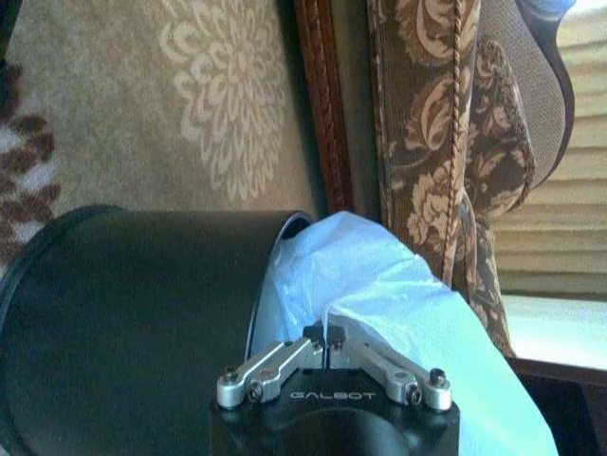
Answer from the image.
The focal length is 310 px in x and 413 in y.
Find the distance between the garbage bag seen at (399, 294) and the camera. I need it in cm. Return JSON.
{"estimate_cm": 21.0}
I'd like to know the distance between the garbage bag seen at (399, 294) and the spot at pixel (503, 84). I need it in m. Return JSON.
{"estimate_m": 1.382}
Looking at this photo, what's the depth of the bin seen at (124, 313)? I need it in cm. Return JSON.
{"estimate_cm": 24.3}
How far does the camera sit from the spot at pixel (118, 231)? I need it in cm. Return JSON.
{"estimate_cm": 29.3}
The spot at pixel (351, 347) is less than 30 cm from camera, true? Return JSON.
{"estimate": true}
